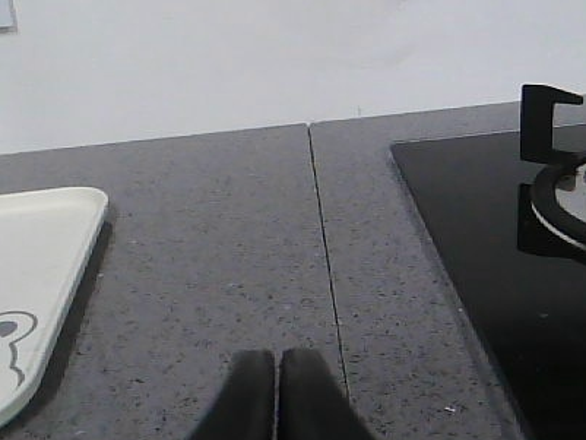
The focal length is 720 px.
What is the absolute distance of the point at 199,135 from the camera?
26.76 inches

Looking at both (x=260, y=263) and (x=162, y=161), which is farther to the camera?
(x=162, y=161)

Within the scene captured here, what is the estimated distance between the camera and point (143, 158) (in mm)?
631

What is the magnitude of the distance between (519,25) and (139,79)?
34.5 centimetres

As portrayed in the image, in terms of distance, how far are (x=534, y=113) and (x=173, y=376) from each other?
31.7cm

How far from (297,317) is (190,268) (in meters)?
0.090

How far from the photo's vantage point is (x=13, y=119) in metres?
0.675

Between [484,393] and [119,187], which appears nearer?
[484,393]

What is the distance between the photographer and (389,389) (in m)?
0.314

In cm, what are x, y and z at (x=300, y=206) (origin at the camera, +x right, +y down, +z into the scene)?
(0.5, -0.9, 50.7)

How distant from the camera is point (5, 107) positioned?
0.670 metres

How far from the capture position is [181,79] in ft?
2.185

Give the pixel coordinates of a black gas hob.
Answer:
[572, 275]

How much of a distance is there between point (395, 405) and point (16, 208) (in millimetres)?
345

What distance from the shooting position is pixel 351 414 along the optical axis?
94 mm

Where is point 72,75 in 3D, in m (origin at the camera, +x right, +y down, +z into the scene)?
(-0.200, -0.132, 0.660)

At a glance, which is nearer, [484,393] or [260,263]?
[484,393]

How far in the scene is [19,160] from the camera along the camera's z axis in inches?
25.94
